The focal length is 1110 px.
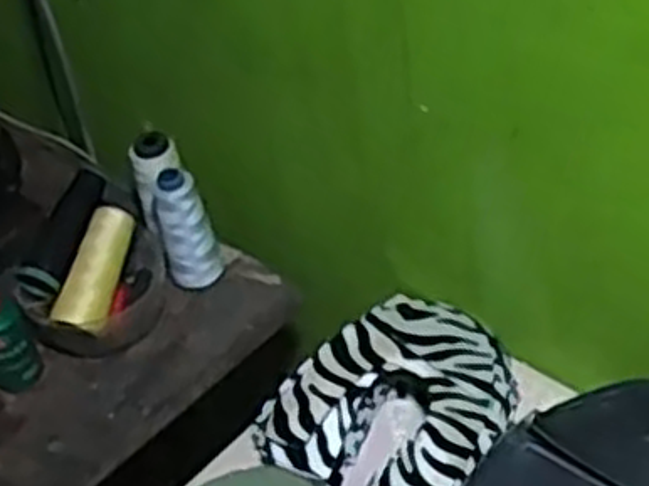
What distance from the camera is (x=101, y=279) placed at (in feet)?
3.10

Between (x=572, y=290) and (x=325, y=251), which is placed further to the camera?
(x=325, y=251)

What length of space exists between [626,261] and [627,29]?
177 mm

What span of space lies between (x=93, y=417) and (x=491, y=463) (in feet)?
1.14

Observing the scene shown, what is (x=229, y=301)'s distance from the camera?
3.271 feet

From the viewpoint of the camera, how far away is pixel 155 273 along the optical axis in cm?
99.1

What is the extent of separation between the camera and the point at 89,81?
112.8cm

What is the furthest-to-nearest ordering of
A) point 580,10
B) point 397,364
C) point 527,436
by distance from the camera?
point 397,364, point 527,436, point 580,10

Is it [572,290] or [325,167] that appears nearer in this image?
[572,290]

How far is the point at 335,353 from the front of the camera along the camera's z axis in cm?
82.7

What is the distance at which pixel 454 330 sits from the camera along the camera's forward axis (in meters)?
0.83

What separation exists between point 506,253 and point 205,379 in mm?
287

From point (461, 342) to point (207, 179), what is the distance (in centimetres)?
37.2

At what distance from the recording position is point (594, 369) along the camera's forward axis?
2.667ft

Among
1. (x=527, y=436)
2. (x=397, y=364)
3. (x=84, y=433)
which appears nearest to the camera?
(x=527, y=436)

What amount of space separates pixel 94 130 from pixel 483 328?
51.8cm

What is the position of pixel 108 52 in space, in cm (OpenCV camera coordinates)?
(-21.0, -18.5, 111.4)

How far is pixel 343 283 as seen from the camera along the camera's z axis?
98.6 centimetres

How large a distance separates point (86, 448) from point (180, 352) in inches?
4.55

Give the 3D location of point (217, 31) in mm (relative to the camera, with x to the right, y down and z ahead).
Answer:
(-90, -180, 965)

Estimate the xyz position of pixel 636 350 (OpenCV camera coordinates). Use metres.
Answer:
(0.220, 0.076, 0.765)

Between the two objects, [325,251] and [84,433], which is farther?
[325,251]

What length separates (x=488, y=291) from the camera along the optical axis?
86.3 centimetres
